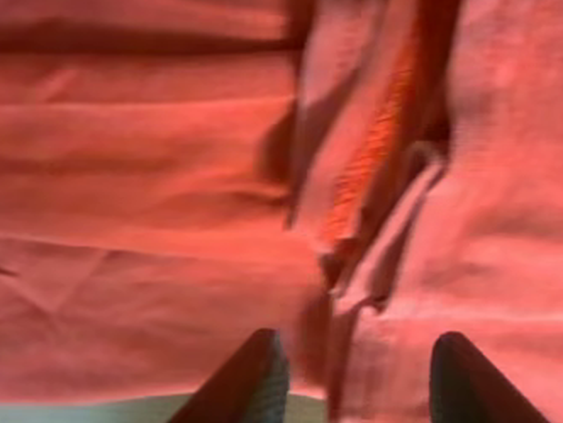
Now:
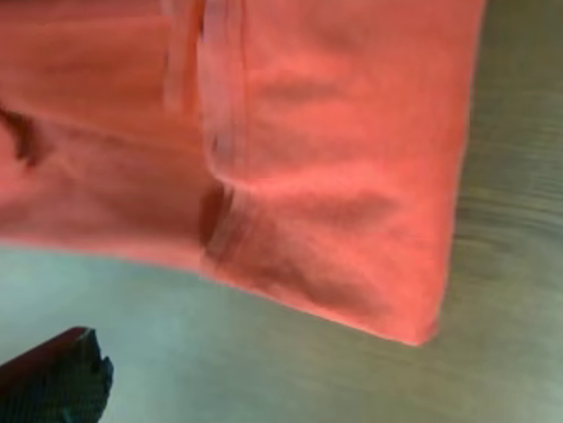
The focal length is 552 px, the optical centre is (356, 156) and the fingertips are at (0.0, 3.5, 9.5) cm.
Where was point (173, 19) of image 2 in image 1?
[342, 111]
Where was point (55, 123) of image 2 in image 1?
[2, 239]
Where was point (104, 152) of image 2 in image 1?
[108, 271]
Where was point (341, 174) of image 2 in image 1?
out of view
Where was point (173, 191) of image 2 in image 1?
[248, 314]
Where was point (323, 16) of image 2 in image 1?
out of view
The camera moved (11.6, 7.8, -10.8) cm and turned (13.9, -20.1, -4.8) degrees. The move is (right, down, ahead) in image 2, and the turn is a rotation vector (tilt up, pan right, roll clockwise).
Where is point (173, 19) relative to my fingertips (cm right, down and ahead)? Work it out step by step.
Match in image 1: (342, 111)
Lens distortion: small
Without the rotation = (342, 111) rotated by (-13.9, 20.1, 4.8) degrees = (542, 256)
Disparity in x = 542 − 173 = 369 px
Pixels from centre = 542 − 356 = 186 px
Depth = (focal length × move right − pixels from centre × move ahead) / disparity = (552 × 11.6 − 186 × (-10.8)) / 369 = (6403.2 − (-2008.8)) / 369 = 8412 / 369 = 22.8 cm
Right of the camera = (x − centre x) × depth / focal length = (173 − 356) × 22.8 / 552 = -7.6 cm
Down from the camera = (y − centre y) × depth / focal length = (19 − 156) × 22.8 / 552 = -5.7 cm
From the fingertips = (right, down, depth) − fingertips = (-7.6, -5.7, 22.8) − (0.0, 3.5, 9.5) = (-7.6, -9.2, 13.3) cm
Between the fingers? no
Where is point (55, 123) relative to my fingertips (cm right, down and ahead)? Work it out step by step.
Match in image 1: (2, 239)
Lens distortion: small
Without the rotation = (2, 239) rotated by (-13.9, 20.1, 4.8) degrees = (211, 341)
Disparity in y = 341 − 123 = 218 px
Pixels from centre = 341 − 156 = 185 px
Depth = (focal length × move down − pixels from centre × move ahead) / disparity = (552 × 7.8 − 185 × (-10.8)) / 218 = (4305.6 − (-1998)) / 218 = 6303.6 / 218 = 28.9 cm
Right of the camera = (x − centre x) × depth / focal length = (55 − 356) × 28.9 / 552 = -15.8 cm
Down from the camera = (y − centre y) × depth / focal length = (123 − 156) × 28.9 / 552 = -1.7 cm
From the fingertips = (right, down, depth) − fingertips = (-15.8, -1.7, 28.9) − (0.0, 3.5, 9.5) = (-15.8, -5.2, 19.4) cm
Between the fingers? no
